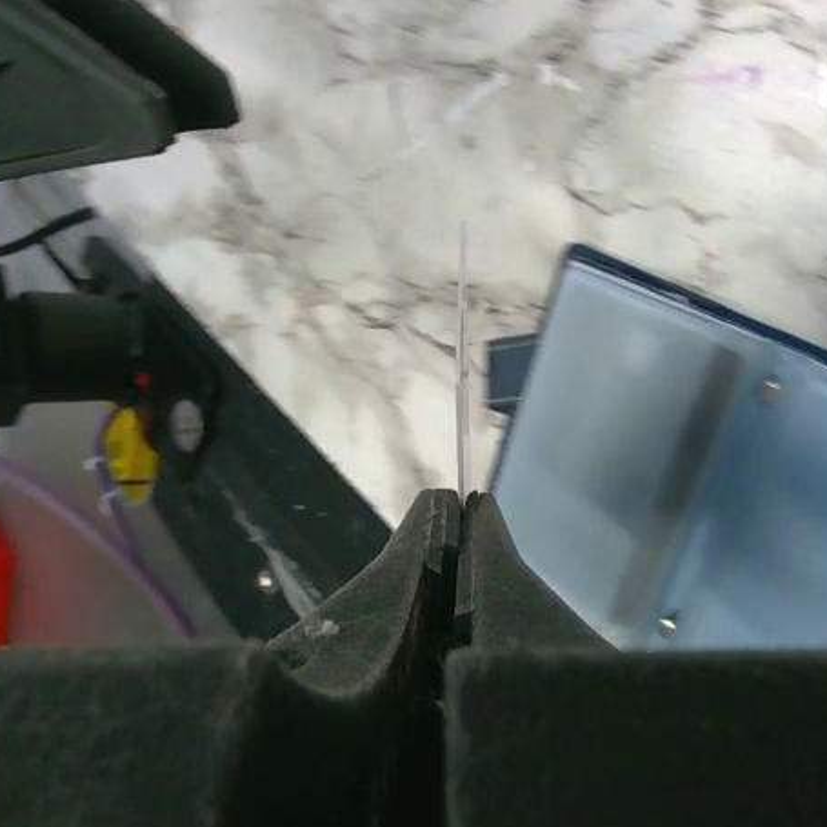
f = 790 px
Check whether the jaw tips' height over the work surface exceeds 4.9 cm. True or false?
true
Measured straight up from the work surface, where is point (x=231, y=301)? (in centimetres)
0.0 cm
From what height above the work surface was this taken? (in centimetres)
19.3 cm
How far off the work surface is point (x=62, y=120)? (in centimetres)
13.3 cm
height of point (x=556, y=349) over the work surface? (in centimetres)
1.5 cm
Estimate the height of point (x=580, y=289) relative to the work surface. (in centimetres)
1.7 cm
